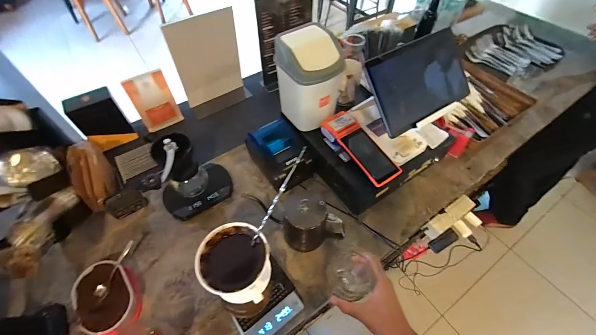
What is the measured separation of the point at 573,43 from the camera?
1.120 metres

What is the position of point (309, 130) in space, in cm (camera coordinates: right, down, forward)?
(3.1, -9.7, 70.5)

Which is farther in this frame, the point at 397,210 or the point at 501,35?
the point at 501,35

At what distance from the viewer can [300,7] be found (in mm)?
856

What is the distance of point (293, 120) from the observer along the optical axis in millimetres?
709

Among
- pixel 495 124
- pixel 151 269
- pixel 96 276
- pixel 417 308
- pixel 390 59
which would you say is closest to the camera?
pixel 390 59

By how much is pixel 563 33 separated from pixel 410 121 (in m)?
1.142

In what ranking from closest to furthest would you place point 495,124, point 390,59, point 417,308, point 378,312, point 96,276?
point 378,312, point 390,59, point 96,276, point 495,124, point 417,308

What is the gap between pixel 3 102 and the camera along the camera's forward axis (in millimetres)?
561

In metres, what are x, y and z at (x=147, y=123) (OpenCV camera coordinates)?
(-0.476, -0.140, 0.837)

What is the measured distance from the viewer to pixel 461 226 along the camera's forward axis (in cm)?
70.6

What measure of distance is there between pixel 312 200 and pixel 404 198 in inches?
11.43

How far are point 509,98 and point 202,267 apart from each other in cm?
105.3

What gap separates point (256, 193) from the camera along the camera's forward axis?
0.736 metres

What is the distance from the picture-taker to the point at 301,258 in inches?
24.81

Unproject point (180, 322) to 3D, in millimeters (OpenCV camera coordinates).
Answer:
(-253, 334, 574)

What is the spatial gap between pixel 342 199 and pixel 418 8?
954mm

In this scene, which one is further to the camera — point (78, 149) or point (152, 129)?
point (152, 129)

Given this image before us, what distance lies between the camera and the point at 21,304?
1.854 ft

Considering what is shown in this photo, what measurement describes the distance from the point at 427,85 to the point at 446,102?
0.197 ft

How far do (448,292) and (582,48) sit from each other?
123.4 centimetres

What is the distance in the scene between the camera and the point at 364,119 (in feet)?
2.435

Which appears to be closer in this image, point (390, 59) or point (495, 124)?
point (390, 59)
